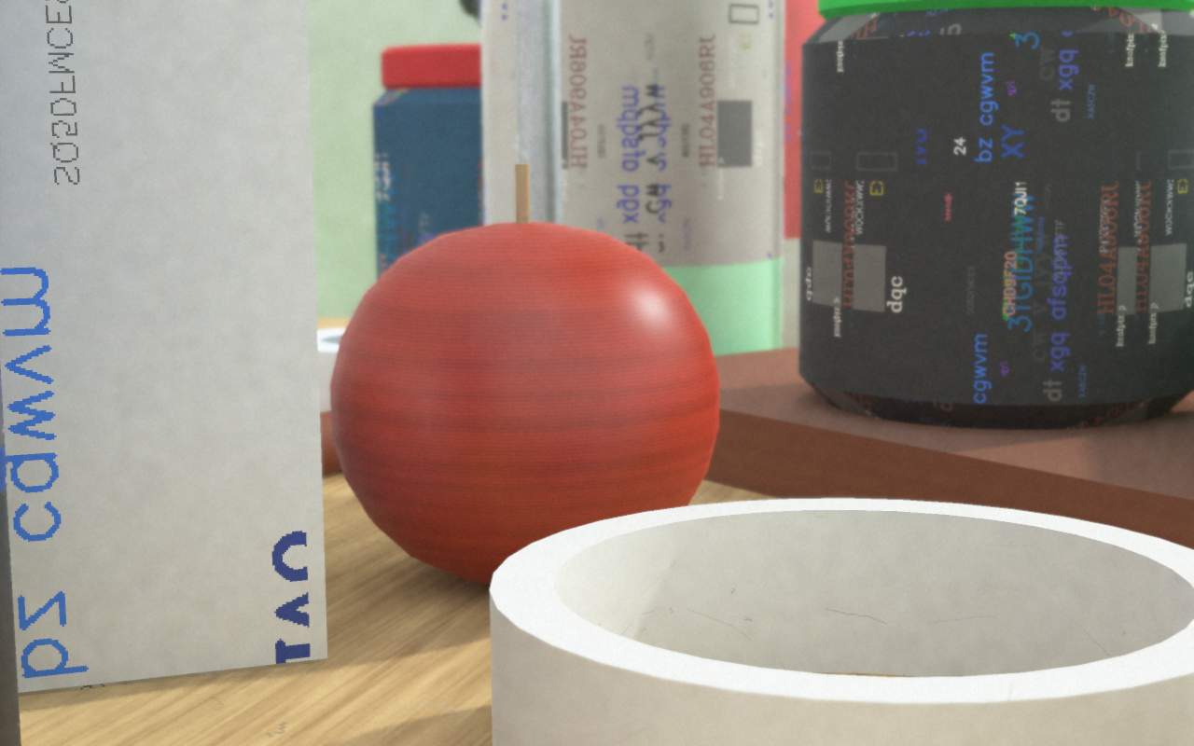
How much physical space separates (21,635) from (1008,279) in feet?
0.646

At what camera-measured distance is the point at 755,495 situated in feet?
1.217

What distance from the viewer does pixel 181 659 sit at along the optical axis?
250mm

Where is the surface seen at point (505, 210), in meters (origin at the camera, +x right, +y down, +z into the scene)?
(-0.026, -0.046, 0.490)

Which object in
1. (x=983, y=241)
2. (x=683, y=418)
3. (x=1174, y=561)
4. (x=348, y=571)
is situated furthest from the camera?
(x=983, y=241)

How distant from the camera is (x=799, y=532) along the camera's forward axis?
0.813 ft

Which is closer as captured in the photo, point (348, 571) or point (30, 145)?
point (30, 145)

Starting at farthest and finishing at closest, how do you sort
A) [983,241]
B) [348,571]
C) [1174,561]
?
[983,241], [348,571], [1174,561]

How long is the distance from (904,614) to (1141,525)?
0.067 m

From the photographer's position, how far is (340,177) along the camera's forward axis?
1050 millimetres

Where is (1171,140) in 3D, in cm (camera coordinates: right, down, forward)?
(11.4, -4.6, 34.5)

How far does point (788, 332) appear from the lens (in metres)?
0.589

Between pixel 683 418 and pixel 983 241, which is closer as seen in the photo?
pixel 683 418

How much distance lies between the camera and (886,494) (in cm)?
34.2

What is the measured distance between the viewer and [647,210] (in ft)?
1.544

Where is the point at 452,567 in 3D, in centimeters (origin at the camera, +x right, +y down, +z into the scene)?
(-2.4, 3.2, 28.7)

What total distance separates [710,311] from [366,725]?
264 millimetres

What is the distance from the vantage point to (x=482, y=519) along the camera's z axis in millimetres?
275

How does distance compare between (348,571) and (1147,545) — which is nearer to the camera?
(1147,545)

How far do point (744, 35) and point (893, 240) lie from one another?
143 mm

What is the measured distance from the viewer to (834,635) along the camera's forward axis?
9.85 inches

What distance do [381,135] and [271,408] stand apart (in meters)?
0.369

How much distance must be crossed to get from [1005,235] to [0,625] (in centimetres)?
21.8
